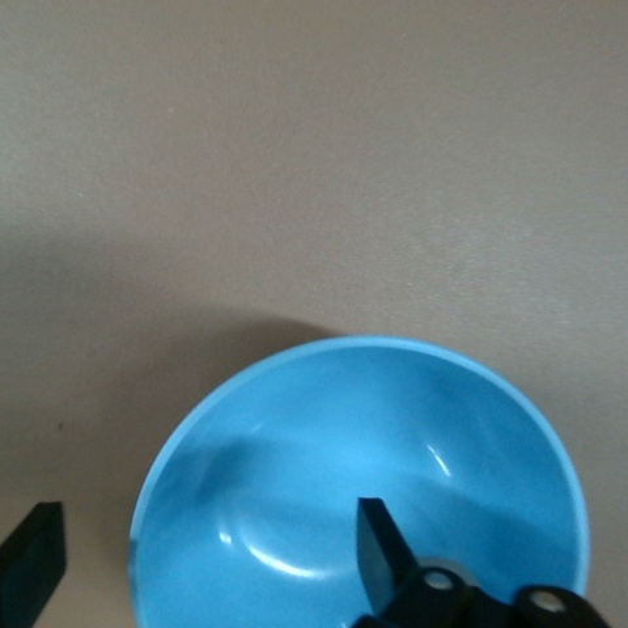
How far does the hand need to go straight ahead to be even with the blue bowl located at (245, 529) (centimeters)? 2.4 centimeters ahead.
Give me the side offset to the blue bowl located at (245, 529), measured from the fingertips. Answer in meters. Probably 0.010 meters right.
